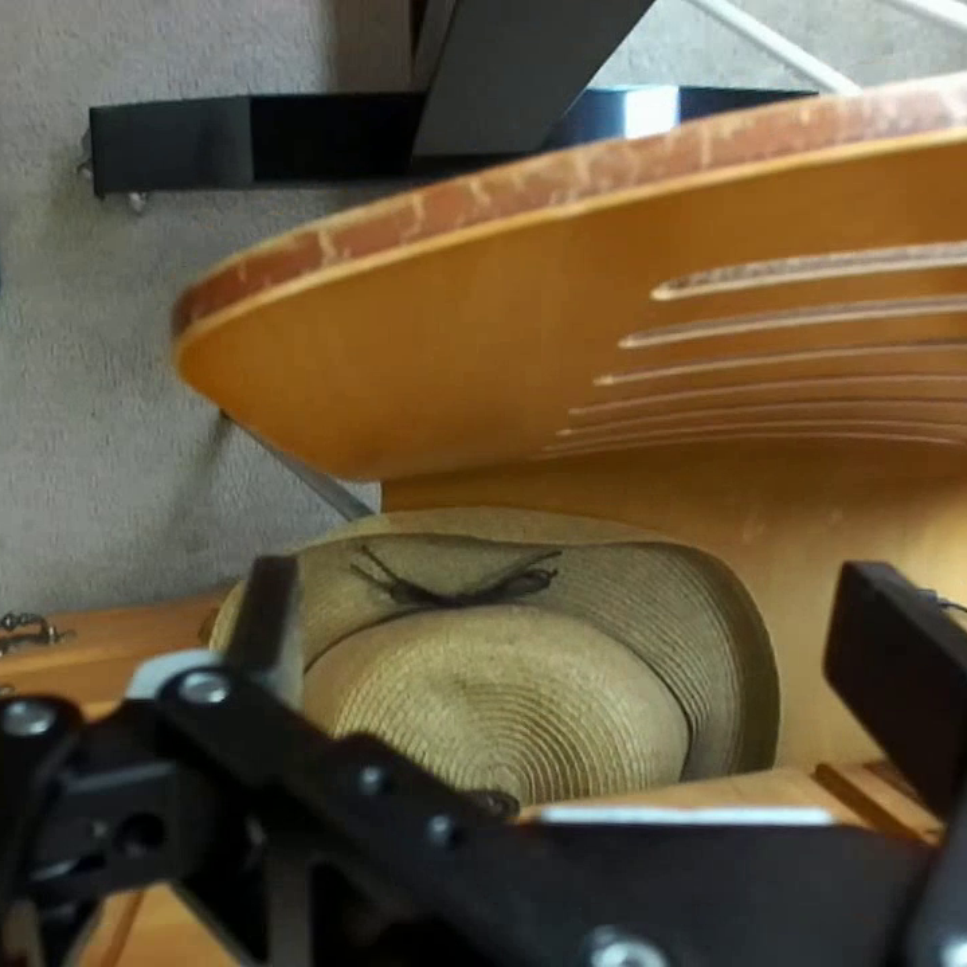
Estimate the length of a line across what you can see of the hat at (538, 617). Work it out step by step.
Actual size ~ 15.6 cm
Endpoints: (516, 798), (551, 514)
Size in the image = sqrt((551 - 516)**2 + (798 - 514)**2) = 286 px
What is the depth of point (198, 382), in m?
0.209
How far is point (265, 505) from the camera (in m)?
0.954
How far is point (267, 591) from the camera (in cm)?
14.3
